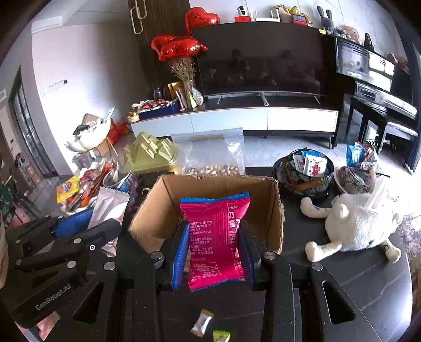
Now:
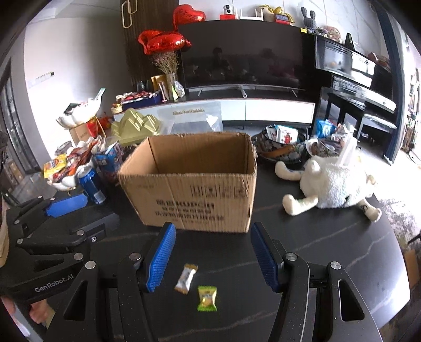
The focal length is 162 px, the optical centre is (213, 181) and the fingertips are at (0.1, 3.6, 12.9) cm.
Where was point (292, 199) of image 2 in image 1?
[315, 246]
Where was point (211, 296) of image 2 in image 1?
[224, 340]
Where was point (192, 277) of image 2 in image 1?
[207, 323]
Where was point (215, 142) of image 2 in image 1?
[237, 187]
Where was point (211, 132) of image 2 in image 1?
[233, 174]
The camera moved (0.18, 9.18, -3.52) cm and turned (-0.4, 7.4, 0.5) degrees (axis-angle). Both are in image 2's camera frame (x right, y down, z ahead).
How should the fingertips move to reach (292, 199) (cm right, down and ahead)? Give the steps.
Same point in image 1: (315, 246)
Lens distortion: too large to triangulate
Depth ≈ 31.9 cm
Right of the camera ≈ 17.0 cm
Down from the camera ≈ 3.8 cm
Offset = (right, down, depth) - fingertips = (17.0, 3.8, 31.9) - (0.1, 3.6, 12.9) = (16.9, 0.2, 19.0) cm
Would closing now pinch that exact spot? no
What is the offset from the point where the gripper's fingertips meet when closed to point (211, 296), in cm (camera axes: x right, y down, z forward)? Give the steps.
Same point in image 1: (224, 340)
Lens distortion: too large to triangulate
Depth ≈ 21.9 cm
Right of the camera ≈ -0.3 cm
Down from the camera ≈ 19.0 cm
Offset = (right, down, depth) - fingertips = (-0.3, 19.0, 21.9) - (0.1, 3.6, 12.9) = (-0.4, 15.4, 9.0) cm
Would closing now pinch that exact spot? no
